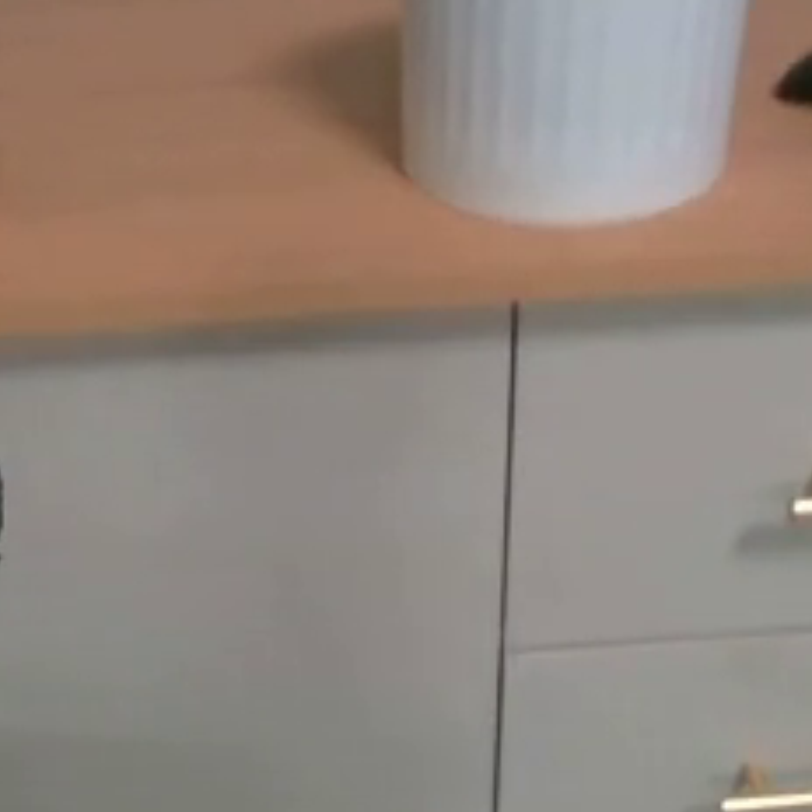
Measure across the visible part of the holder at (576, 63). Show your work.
True size: about 13.4 cm
Opposite edges: (404, 63), (736, 63)
Apparent size = 736 - 404 = 332 px
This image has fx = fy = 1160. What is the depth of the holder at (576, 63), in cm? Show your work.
Distance = focal length * true size / apparent size = 1160 * 13.4 / 332 = 46.8 cm
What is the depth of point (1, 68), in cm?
68.1
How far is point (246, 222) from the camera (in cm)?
49.0
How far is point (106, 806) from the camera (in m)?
0.688
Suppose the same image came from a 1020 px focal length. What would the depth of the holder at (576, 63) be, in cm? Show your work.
Distance = focal length * true size / apparent size = 1020 * 13.4 / 332 = 41.2 cm
